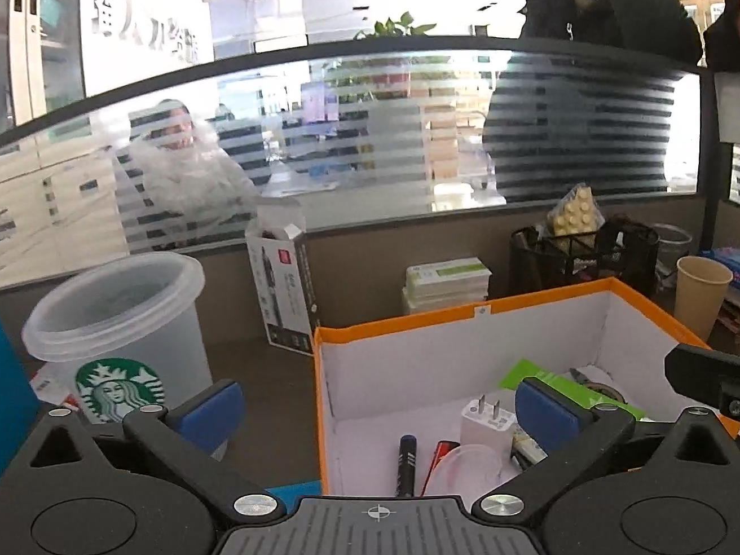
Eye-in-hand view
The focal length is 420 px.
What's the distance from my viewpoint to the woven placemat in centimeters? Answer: No woven placemat visible.
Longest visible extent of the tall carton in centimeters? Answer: 17.4
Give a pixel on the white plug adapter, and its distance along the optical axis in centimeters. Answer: (x=484, y=420), 29.0 cm
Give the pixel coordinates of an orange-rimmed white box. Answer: (x=470, y=312)
